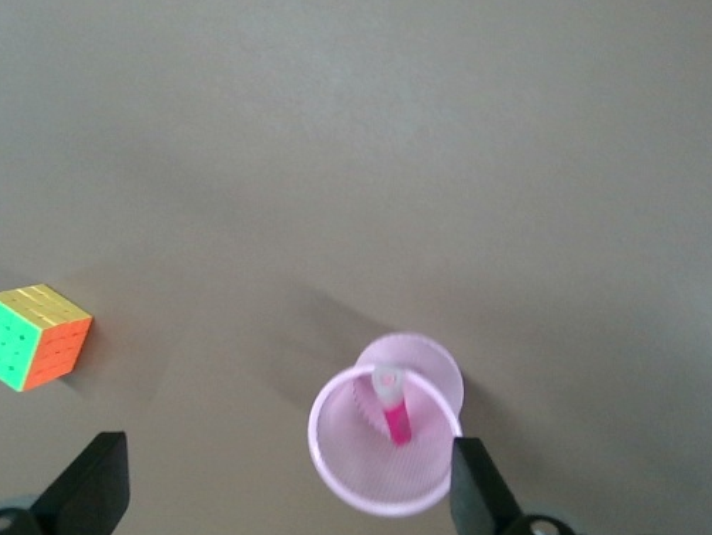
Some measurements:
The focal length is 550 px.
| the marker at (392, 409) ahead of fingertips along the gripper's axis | 6 inches |
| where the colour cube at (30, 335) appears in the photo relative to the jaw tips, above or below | Above |
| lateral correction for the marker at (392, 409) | Right |
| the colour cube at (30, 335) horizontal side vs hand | Left |
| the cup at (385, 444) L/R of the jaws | Right |
